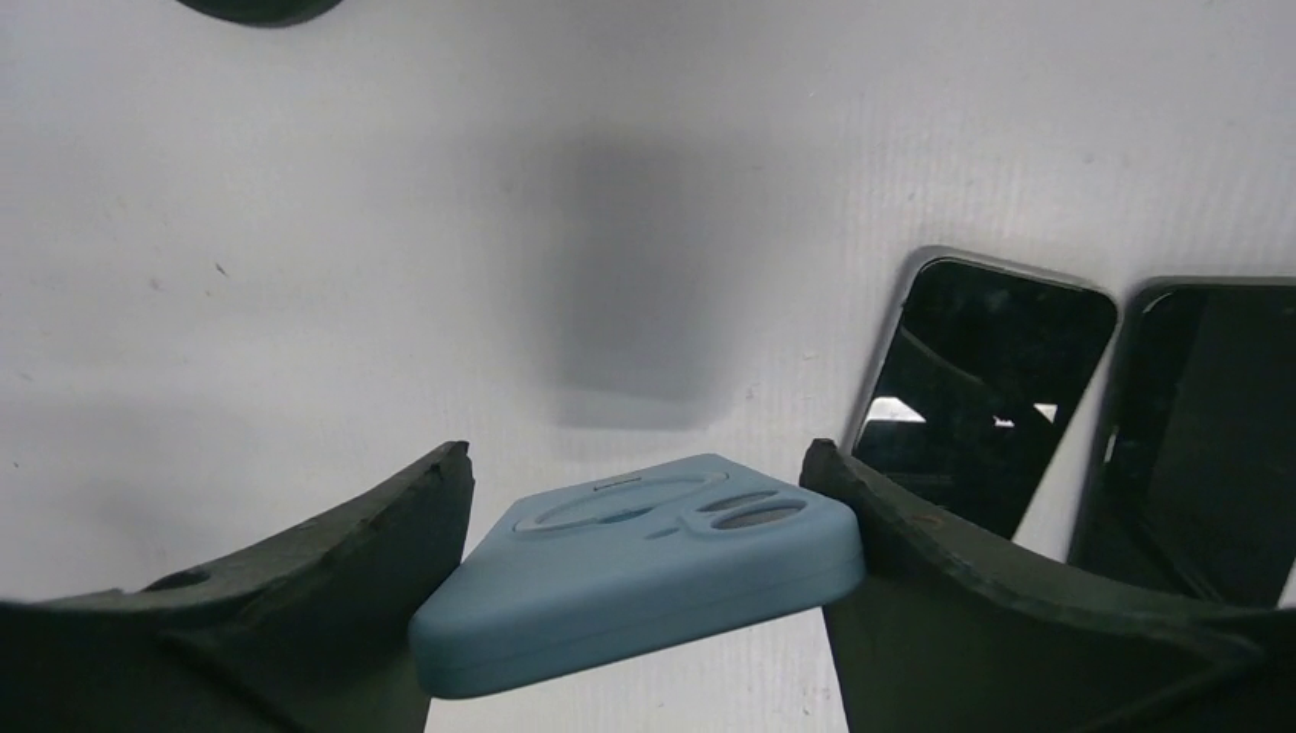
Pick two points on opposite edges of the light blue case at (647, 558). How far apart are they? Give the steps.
Real size ~ 6.6 cm
Edge pixels: (411, 621), (845, 506)
Size in pixels = sqrt((845 - 411)**2 + (621 - 506)**2) = 449 px
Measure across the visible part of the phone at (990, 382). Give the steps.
Real size ~ 7.4 cm
Edge pixels: (886, 331), (1068, 421)
Size in pixels = sqrt((1068 - 886)**2 + (421 - 331)**2) = 203 px
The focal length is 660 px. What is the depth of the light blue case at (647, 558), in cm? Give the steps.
Distance = focal length * real size / size in pixels = 660 * 6.6 / 449 = 9.7 cm
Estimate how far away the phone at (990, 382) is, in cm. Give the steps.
Distance = focal length * real size / size in pixels = 660 * 7.4 / 203 = 24.1 cm
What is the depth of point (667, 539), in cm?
10.5
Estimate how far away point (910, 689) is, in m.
0.087
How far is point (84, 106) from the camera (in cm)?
26.6
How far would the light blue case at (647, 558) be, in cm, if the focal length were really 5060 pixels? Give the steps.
Distance = focal length * real size / size in pixels = 5060 * 6.6 / 449 = 74.4 cm
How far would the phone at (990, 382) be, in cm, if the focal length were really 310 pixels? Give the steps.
Distance = focal length * real size / size in pixels = 310 * 7.4 / 203 = 11.3 cm
